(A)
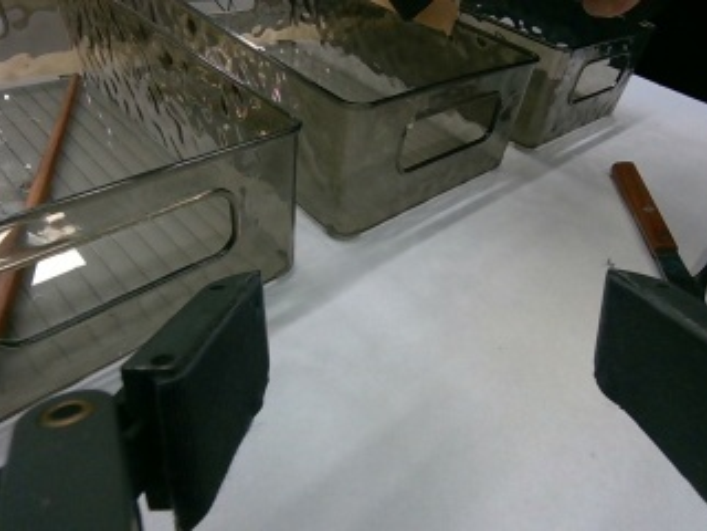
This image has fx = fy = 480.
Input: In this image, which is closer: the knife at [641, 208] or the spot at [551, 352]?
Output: the spot at [551, 352]
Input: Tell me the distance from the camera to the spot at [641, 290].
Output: roughly 81 mm
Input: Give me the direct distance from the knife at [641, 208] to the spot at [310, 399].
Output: roughly 244 mm
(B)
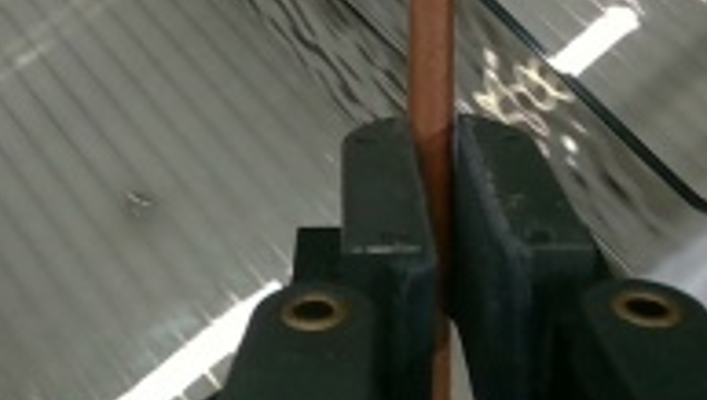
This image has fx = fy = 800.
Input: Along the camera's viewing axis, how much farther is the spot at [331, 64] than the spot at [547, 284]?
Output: roughly 178 mm
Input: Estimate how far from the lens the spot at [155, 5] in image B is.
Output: roughly 297 mm
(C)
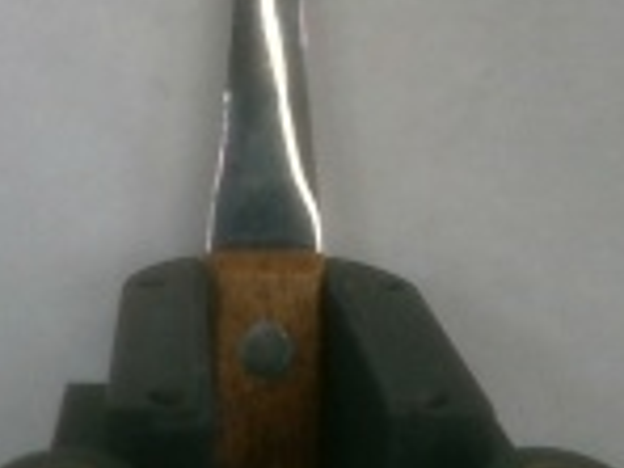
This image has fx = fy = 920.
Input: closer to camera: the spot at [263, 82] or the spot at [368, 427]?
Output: the spot at [368, 427]
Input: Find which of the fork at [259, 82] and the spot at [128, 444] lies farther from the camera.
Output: the fork at [259, 82]
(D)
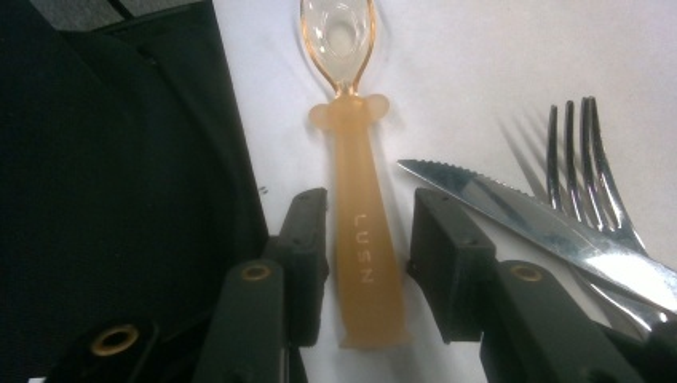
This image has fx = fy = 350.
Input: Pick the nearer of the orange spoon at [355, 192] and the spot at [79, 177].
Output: the orange spoon at [355, 192]
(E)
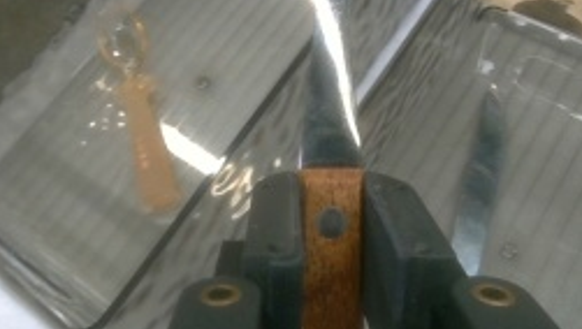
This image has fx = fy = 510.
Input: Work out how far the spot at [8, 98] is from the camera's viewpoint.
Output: roughly 272 mm
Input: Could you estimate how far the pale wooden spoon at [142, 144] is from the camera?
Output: roughly 277 mm
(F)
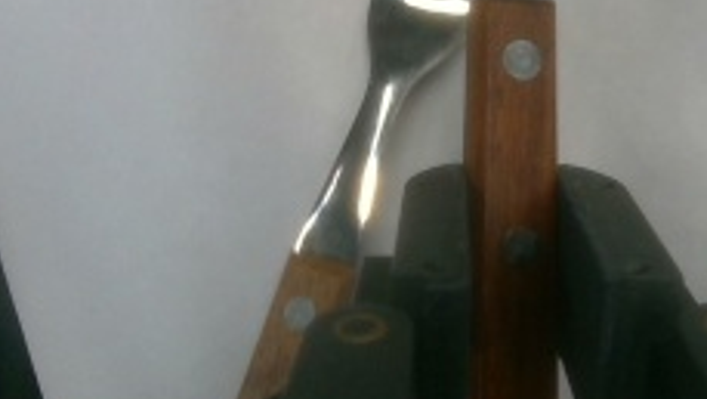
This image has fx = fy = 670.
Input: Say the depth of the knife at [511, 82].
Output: roughly 83 mm
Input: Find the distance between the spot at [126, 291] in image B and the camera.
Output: roughly 261 mm
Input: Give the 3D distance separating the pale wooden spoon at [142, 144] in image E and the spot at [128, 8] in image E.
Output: roughly 96 mm
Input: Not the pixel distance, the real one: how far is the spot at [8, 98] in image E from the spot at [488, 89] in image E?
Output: roughly 258 mm
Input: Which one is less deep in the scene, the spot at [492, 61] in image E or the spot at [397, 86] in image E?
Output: the spot at [397, 86] in image E
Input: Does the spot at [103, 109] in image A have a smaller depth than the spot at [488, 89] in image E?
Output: no
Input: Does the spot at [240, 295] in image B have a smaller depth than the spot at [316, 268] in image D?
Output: no
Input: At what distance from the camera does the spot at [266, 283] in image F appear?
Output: roughly 147 mm
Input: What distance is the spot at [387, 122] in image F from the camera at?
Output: roughly 146 mm
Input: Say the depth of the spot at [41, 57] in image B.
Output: roughly 291 mm
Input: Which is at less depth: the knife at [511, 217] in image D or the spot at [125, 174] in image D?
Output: the knife at [511, 217] in image D
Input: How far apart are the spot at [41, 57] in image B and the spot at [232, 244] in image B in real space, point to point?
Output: roughly 104 mm
